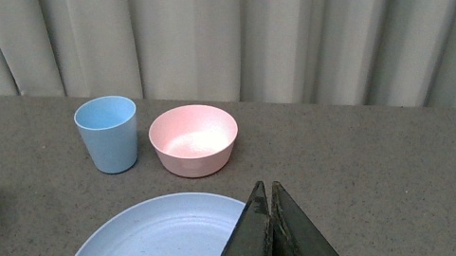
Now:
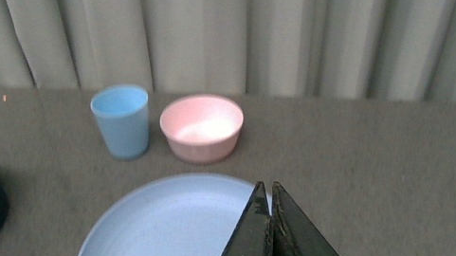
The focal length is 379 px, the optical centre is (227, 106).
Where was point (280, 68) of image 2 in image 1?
[275, 74]
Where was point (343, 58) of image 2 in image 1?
[341, 63]
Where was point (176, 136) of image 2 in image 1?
[167, 148]
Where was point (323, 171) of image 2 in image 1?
[323, 184]
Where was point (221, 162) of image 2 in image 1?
[214, 176]
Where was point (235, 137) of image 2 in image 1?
[229, 148]
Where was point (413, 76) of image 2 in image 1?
[414, 81]
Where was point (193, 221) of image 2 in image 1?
[185, 243]
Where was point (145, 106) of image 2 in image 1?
[133, 117]
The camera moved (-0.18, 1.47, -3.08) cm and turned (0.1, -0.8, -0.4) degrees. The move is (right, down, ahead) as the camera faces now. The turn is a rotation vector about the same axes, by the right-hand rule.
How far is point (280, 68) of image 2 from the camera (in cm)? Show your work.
In image 1: (275, 74)
Lens distortion: small
Corrected for the turn = (275, 74) rotated by (-0.1, 0.8, 0.4) degrees = (281, 75)
Disparity in y = 75 - 68 = 7 px, too small to triangulate
Depth by eye ≈ 67.1 cm
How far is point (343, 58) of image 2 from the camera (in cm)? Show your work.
In image 1: (341, 63)
Lens distortion: small
Corrected for the turn = (341, 63) rotated by (-0.1, 0.8, 0.4) degrees = (347, 64)
Disparity in y = 64 - 58 = 6 px, too small to triangulate
Depth by eye ≈ 66.1 cm
